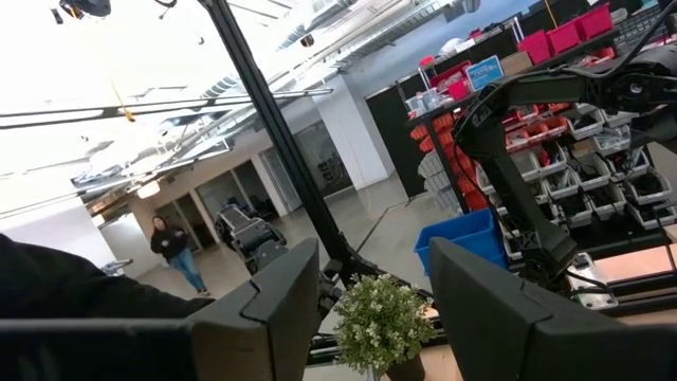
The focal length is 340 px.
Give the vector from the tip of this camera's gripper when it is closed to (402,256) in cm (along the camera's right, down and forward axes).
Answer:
(61.9, 62.6, 333.8)

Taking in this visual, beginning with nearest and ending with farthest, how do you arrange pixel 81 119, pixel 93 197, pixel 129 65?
pixel 81 119 < pixel 129 65 < pixel 93 197

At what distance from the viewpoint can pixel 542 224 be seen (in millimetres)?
584

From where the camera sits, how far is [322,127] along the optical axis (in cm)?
559.6

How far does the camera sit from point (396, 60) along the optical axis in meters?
5.038

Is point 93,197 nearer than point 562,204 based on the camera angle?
No

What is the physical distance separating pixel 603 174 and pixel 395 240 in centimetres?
233.6

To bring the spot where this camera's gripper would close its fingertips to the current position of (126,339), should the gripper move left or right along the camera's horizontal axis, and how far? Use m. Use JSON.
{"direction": "left", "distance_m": 0.032}

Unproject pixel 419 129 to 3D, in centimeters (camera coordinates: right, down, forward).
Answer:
(64.6, -51.4, 278.3)

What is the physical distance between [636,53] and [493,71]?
1.811 meters

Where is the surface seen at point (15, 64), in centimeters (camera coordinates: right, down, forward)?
(-270.1, -107.0, 281.5)

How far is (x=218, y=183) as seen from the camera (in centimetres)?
537.4

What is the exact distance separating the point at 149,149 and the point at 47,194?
138.0cm

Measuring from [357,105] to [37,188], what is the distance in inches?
180.16

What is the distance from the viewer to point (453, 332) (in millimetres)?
87

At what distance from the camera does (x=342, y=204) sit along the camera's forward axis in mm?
5709

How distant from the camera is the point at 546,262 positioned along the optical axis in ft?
1.894

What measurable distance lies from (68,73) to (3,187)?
2286mm

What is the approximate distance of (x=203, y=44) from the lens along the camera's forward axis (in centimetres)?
384.4

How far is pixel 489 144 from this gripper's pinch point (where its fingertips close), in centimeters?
53.9

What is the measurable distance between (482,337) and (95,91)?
446.0 cm

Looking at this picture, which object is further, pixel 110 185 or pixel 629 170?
pixel 110 185

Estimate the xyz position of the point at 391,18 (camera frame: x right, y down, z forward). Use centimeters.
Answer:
(71.0, -239.0, 465.8)

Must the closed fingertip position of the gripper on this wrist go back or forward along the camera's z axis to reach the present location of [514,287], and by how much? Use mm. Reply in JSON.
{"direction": "back", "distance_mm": 39}

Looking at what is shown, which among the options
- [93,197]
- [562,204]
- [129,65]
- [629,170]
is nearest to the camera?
[629,170]

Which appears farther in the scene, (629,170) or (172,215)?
(172,215)

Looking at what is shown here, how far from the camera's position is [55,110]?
2439 mm
